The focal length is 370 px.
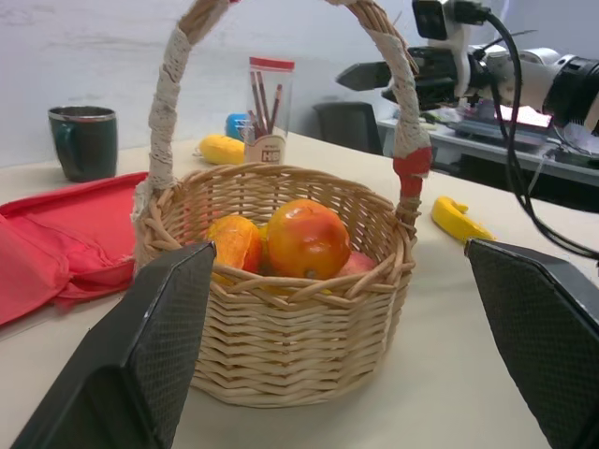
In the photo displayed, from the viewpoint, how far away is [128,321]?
61mm

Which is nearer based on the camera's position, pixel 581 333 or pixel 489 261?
pixel 581 333

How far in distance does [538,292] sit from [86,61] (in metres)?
0.739

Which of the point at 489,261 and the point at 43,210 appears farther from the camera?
the point at 43,210

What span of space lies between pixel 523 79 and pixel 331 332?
1.095 feet

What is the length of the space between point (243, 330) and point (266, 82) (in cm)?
39.9

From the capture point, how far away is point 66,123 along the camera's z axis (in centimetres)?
52.6

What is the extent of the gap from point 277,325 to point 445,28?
1.004ft

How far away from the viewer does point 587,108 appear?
34.3 cm

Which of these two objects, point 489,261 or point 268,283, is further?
point 268,283

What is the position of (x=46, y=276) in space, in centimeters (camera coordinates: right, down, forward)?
(-21.9, 4.3, 31.8)

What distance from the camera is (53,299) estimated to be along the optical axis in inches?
12.12

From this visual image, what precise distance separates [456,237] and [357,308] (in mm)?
342

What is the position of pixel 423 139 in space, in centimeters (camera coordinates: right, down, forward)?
(7.5, -5.2, 22.0)

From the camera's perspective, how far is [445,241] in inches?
20.23

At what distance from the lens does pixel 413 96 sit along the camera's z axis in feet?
0.718

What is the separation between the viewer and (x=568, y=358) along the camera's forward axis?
0.063 m

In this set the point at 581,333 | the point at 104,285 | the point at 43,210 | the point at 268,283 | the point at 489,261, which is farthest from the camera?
the point at 43,210

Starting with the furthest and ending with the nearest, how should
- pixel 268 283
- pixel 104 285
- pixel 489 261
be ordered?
pixel 104 285, pixel 268 283, pixel 489 261

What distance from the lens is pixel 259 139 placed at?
1.736ft

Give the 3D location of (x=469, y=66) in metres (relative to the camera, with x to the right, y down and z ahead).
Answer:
(0.169, -0.158, 0.361)

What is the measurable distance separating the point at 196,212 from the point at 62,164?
0.376 meters

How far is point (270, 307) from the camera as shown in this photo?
191 millimetres
